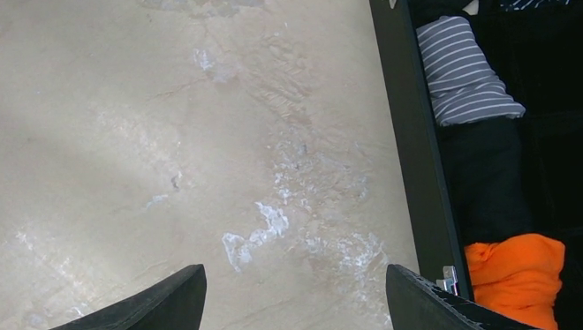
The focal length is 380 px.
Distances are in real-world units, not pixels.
The estimated distance from pixel (x=278, y=18) to pixel (x=297, y=76) is 6.2 centimeters.
The estimated distance from pixel (x=316, y=307) to pixel (x=94, y=186) is 21.1 centimeters.
The estimated distance from pixel (x=41, y=265) to pixel (x=181, y=177) is 13.2 centimeters.
In camera coordinates, pixel (x=94, y=186) has a depth of 32.7 centimeters.
The range from the camera to pixel (x=316, y=307) is 29.9 centimeters.
